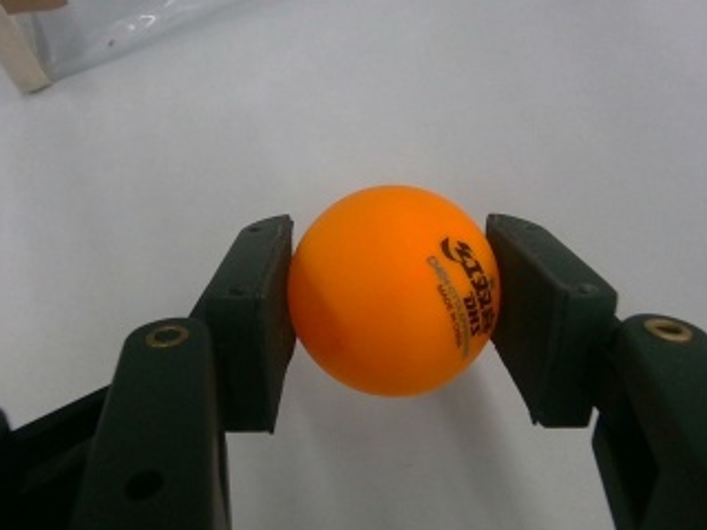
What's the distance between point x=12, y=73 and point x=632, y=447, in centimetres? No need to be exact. 20
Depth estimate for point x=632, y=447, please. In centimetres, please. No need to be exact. 7
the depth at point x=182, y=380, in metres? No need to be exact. 0.06
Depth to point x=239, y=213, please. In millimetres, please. 153
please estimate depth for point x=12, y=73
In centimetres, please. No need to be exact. 16
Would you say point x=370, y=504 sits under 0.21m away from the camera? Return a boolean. true
